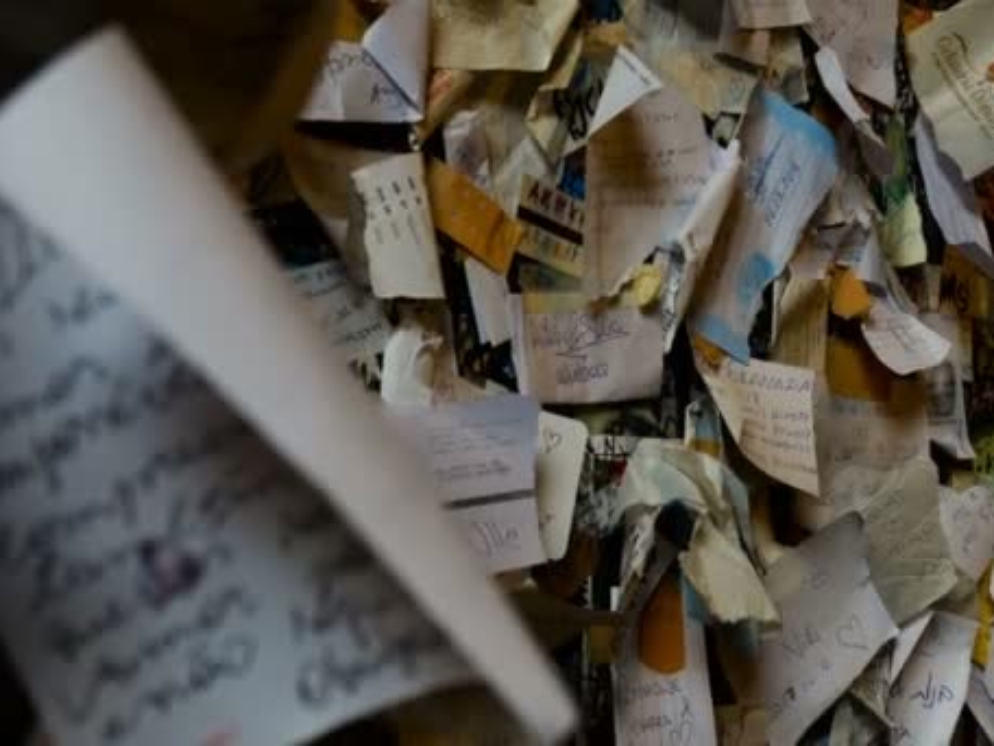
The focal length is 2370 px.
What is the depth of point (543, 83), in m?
0.95
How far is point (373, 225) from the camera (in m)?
0.89
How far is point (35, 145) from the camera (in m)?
0.55
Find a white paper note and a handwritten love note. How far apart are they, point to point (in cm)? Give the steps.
White paper note: at (764, 217), depth ≈ 104.9 cm
Handwritten love note: at (487, 474), depth ≈ 88.9 cm
Offset across the image ≈ 16.1 cm
Depth offset = 104.9 - 88.9 = 16.0 cm
Total distance = √(offset across the image² + depth offset²) = √(16.1² + 16.0²) = 22.7 cm
